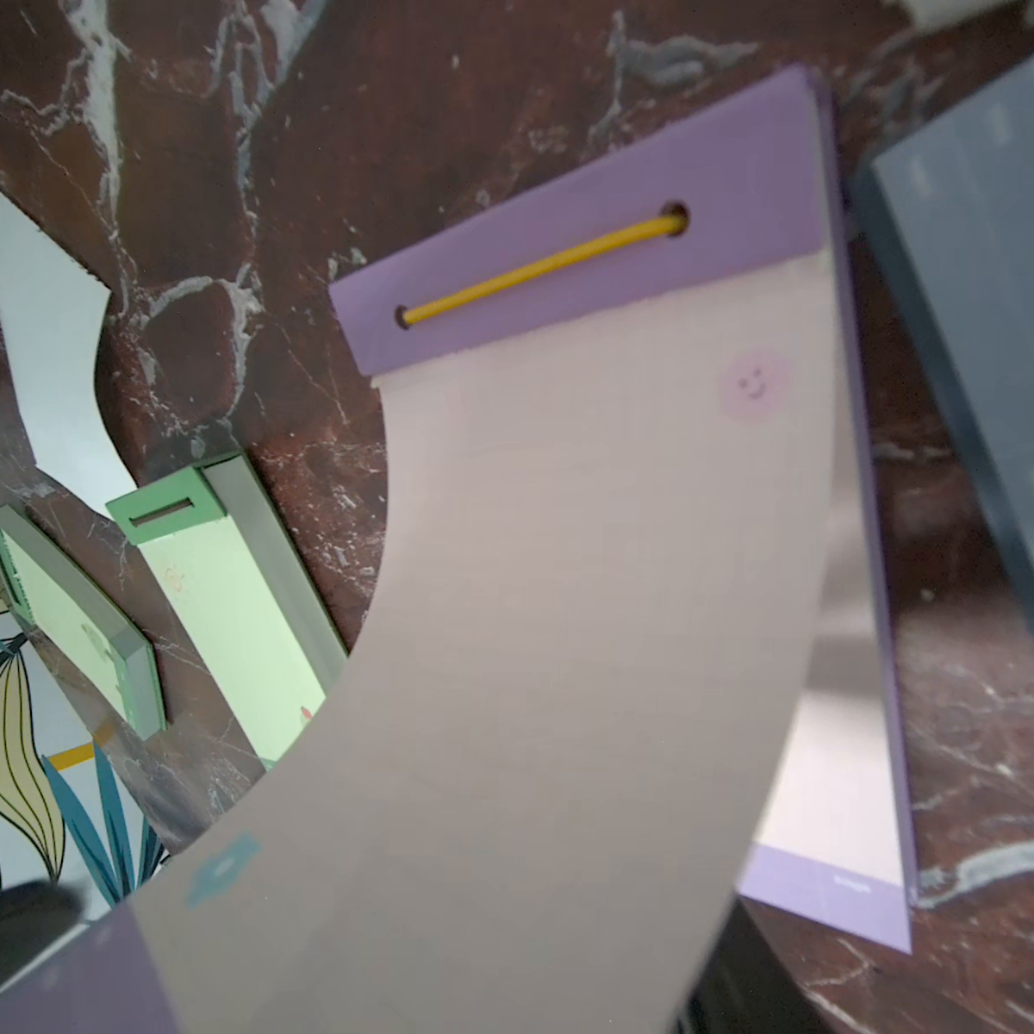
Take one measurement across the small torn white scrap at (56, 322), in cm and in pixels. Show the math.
True size ≈ 12.1 cm
Edges: (29, 218), (106, 513)
Size in the image = √((106 − 29)² + (513 − 218)²) = 305 px
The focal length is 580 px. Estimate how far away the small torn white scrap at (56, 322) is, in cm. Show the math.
Distance = focal length × true size / size in the image = 580 × 12.1 / 305 = 23.0 cm
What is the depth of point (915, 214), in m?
0.071
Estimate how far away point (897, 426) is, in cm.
9.2
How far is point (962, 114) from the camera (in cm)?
6.6
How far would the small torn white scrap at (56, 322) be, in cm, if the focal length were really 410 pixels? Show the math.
Distance = focal length × true size / size in the image = 410 × 12.1 / 305 = 16.3 cm
